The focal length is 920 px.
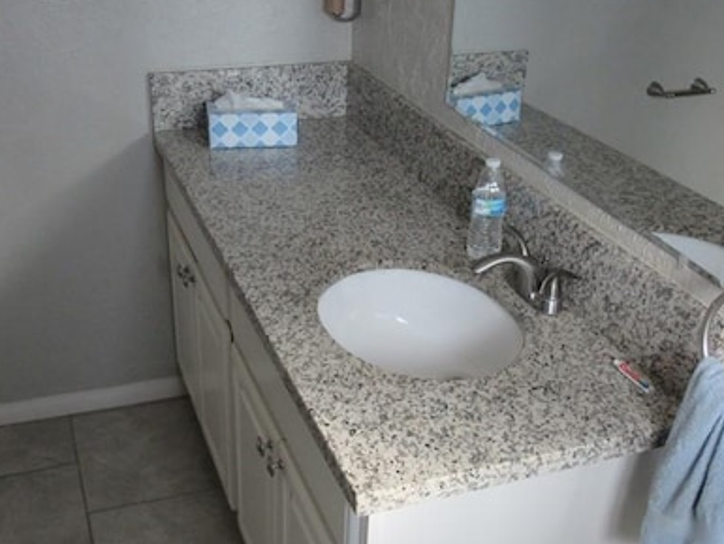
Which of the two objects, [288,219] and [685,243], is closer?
[685,243]

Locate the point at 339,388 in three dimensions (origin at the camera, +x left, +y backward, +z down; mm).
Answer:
(32, -1307, 166)

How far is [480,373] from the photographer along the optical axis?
5.23 ft

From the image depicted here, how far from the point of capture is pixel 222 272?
1.80m

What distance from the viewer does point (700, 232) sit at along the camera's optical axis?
1.32 m

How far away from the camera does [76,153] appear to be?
2.30 metres

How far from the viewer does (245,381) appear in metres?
1.75

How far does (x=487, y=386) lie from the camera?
133cm

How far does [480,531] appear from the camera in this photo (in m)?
1.26

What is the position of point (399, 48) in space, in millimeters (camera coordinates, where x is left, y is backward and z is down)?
(-86, -2152, -512)

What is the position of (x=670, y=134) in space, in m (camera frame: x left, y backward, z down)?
(-0.47, -1.44, -0.21)

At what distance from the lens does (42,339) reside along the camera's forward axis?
2.51m

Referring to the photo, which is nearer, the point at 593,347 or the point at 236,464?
the point at 593,347

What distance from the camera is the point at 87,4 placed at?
2158mm

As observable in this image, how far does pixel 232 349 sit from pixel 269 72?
84 cm

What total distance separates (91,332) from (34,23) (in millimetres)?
846

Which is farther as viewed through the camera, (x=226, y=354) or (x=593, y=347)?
(x=226, y=354)

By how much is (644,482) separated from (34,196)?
1.64m

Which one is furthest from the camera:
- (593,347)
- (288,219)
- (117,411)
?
(117,411)

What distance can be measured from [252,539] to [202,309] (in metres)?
0.53

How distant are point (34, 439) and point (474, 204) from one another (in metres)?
1.52

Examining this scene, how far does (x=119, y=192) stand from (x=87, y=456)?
717 millimetres

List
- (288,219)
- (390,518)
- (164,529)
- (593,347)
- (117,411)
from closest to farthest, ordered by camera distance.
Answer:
(390,518), (593,347), (288,219), (164,529), (117,411)
